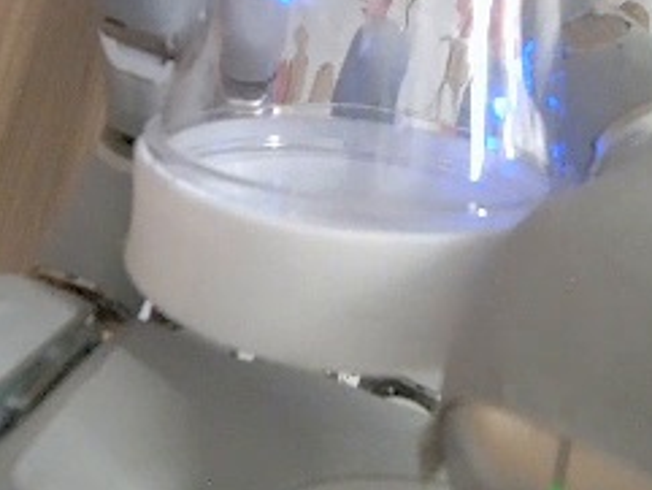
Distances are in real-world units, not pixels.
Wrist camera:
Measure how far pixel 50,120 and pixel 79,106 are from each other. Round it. 0.02 m.
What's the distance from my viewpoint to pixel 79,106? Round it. 0.34 m.
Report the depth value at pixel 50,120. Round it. 0.32 m.
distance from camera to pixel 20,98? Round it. 0.30 m.
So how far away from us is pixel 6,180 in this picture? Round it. 0.31 m.
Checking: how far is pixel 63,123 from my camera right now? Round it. 0.33 m.
